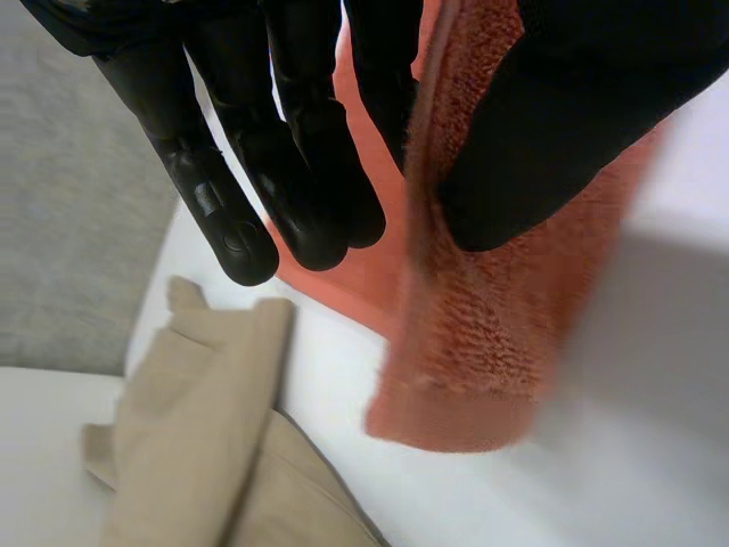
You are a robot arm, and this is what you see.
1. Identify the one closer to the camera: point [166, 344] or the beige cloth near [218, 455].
the beige cloth near [218, 455]
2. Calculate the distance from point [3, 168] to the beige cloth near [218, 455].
51.5 centimetres
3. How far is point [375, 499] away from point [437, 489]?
4.2 centimetres
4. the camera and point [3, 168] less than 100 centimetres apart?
yes
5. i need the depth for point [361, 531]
23.5 centimetres
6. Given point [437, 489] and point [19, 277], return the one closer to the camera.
point [437, 489]
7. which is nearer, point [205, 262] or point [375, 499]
point [375, 499]
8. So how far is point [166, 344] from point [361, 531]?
27.1 centimetres
